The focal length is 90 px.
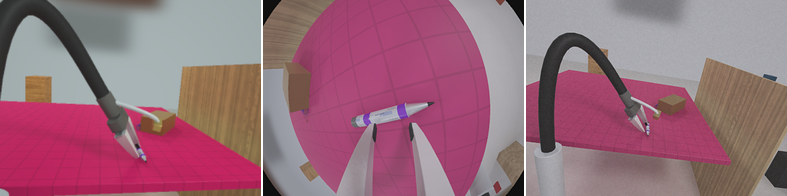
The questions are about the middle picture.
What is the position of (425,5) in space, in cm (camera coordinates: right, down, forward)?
(5.4, -15.4, 9.2)

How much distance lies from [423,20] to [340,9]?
234 millimetres

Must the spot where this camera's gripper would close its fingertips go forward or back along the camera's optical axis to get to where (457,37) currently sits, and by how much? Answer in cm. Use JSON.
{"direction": "back", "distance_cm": 2.7}

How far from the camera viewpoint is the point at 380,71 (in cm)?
13.1

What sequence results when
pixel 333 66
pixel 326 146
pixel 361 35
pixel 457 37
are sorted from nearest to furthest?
pixel 457 37 → pixel 361 35 → pixel 333 66 → pixel 326 146

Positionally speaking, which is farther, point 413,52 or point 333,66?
point 333,66

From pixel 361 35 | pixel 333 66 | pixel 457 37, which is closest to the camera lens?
pixel 457 37

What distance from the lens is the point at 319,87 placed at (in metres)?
0.19

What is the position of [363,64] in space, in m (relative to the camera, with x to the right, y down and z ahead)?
(-0.049, -0.055, 0.138)

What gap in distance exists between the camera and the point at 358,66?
0.14m

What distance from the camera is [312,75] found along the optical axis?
195mm

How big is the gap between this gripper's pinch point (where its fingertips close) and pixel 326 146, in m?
0.28

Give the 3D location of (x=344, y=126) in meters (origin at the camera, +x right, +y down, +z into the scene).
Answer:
(-0.105, 0.059, 0.172)

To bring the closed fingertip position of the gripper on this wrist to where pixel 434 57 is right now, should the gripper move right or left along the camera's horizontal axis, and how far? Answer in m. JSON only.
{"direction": "right", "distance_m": 0.056}

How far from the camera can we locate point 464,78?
0.10 meters

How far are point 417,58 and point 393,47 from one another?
39 millimetres

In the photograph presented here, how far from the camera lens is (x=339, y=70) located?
6.12 inches

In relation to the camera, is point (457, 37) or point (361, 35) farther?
point (361, 35)

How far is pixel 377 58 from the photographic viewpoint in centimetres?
12.9

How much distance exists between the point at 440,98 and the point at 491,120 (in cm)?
119.9

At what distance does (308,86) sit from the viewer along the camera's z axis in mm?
202

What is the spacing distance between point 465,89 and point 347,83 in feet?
0.62

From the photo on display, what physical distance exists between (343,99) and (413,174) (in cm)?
20.7

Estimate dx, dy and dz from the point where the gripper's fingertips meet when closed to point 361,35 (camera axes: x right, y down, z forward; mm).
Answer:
(-56, -149, 15)

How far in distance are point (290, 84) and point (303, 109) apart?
0.326 feet

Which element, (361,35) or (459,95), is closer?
(459,95)

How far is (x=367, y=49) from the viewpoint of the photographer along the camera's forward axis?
13.2cm
